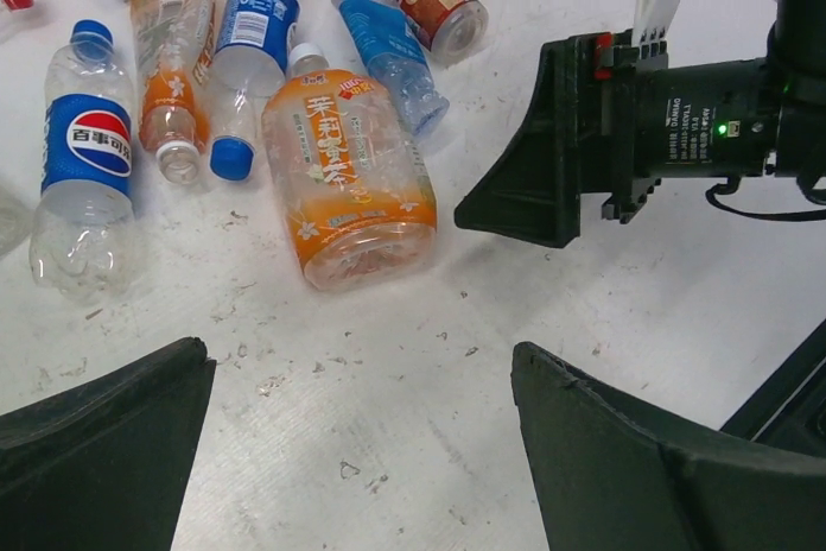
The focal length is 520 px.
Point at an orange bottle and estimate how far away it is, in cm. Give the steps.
Location: (350, 172)
Endpoints: (323, 69), (377, 283)
Apparent size = sqrt((377 - 323)^2 + (283 - 69)^2) = 221 px
Physical size ≈ 16.1 cm
Depth = focal length * physical size / apparent size = 520 * 16.1 / 221 = 37.9 cm
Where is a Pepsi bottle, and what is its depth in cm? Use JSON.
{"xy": [87, 144], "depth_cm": 35.4}
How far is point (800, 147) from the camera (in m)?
0.229
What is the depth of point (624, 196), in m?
0.271
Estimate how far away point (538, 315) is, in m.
0.394
